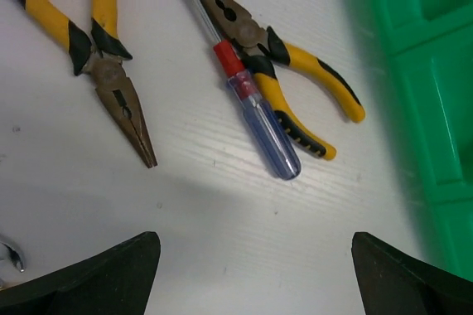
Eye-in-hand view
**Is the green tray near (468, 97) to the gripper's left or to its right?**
Right.

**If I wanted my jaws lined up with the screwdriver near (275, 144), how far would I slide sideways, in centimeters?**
1.2 cm to the right.

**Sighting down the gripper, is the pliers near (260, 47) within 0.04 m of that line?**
Yep.

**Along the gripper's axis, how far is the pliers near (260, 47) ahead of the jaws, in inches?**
5.4 in.

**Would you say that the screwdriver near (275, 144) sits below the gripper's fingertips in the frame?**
Nope.

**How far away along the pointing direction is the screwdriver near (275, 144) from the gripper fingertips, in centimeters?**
9.2 cm.

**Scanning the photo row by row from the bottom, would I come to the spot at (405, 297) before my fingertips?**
Yep.

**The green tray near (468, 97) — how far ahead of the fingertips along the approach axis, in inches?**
6.9 in.

